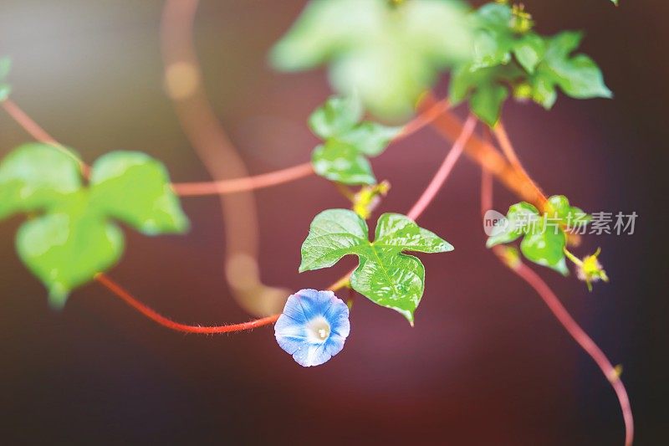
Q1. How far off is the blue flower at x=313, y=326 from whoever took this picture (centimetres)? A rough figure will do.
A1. 29

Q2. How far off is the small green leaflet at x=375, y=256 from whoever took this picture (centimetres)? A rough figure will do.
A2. 29

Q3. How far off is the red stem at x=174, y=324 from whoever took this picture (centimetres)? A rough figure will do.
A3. 31

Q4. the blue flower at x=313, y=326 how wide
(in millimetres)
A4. 29

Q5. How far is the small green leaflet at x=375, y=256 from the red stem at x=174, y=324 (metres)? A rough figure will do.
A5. 0.09

